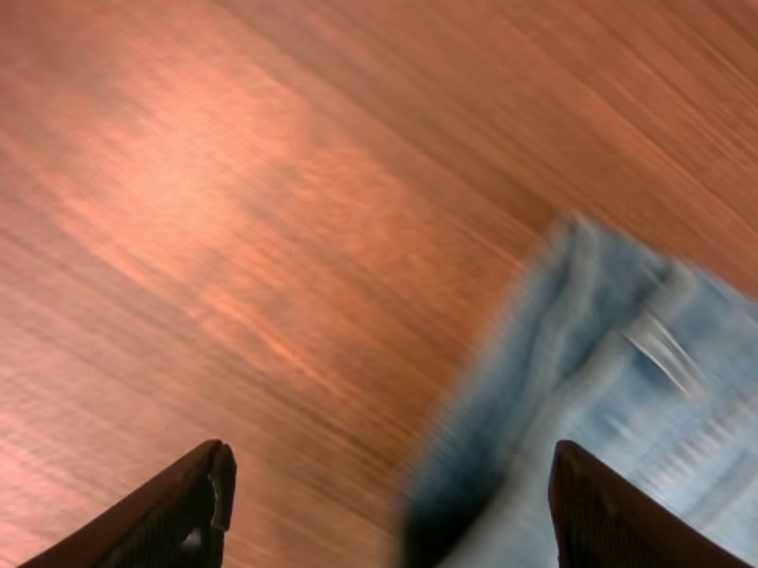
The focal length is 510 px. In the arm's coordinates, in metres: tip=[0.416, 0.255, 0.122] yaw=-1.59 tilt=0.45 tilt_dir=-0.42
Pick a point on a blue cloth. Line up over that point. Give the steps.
Blue cloth: at (637, 363)
Going straight down, the gripper lands at: (336, 348)
Error right in the picture ≈ 0.150 m
Error up in the picture ≈ -0.011 m
Picture right, in the arm's axes = (cos(yaw), sin(yaw)) = (cos(-1.59), sin(-1.59)) = (-0.019, -1.000)
Picture up, in the arm's axes = (-sin(yaw), cos(yaw)) = (1.000, -0.019)
Move = error right · picture right + error up · picture up = 0.150 · (-0.019, -1.000) + (-0.011) · (1.000, -0.019) = (-0.014, -0.150) m
New position = tip + move = (0.416, 0.255) + (-0.014, -0.150) = (0.402, 0.105) m
Distance to move = √((-0.014)² + (-0.150)²) = 0.151 m
Lined up before the move (within 0.02 m)? 0.151 ≥ 0.02, so no
